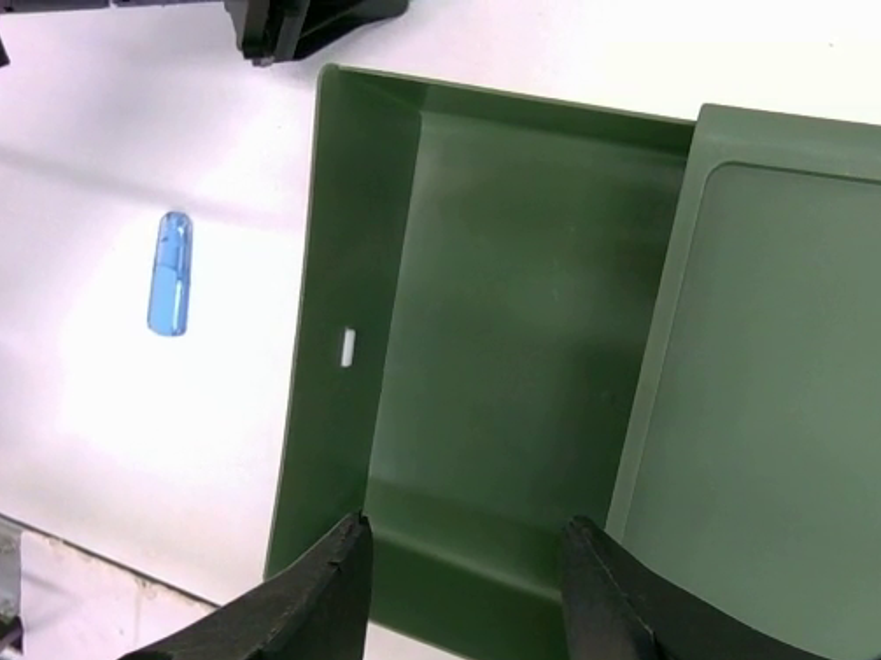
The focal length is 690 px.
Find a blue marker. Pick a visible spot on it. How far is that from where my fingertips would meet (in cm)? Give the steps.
Where the fingertips would meet: pixel (465, 529), depth ~ 14.9 cm
Blue marker: pixel (169, 310), depth ~ 48.1 cm
Forward = object depth - fingertip depth = 48.1 - 14.9 = 33.2 cm
Right of the fingertips ~ -21.4 cm
Down from the fingertips ~ -10.4 cm
Total distance = sqrt(forward**2 + right**2 + down**2) = sqrt(33.2**2 + (-21.4)**2 + (-10.4)**2) = 40.8 cm
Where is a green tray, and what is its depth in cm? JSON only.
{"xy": [487, 240], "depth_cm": 26.9}
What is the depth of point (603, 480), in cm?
27.1
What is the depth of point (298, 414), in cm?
24.5
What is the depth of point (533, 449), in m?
0.279
